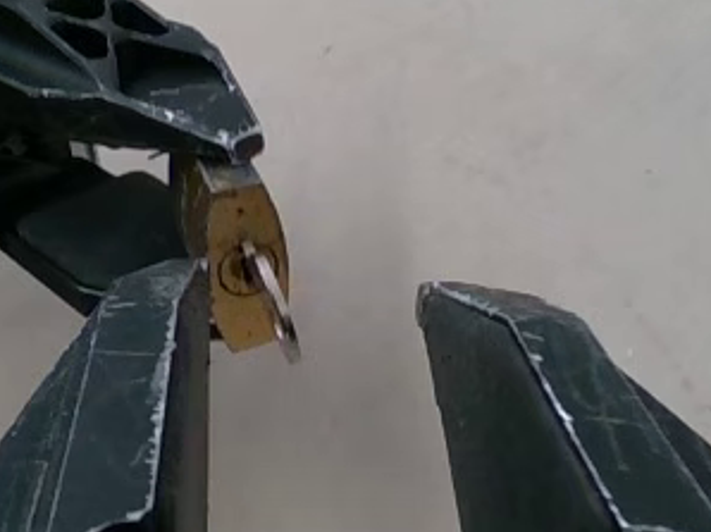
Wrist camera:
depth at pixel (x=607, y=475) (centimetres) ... 6.8
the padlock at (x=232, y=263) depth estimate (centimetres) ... 12.5
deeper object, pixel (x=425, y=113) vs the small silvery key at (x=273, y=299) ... pixel (x=425, y=113)
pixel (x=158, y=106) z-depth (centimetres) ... 12.3
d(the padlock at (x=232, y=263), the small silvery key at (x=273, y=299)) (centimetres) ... 0.7
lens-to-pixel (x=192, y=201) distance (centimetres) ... 12.2
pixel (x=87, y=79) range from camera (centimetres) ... 12.7
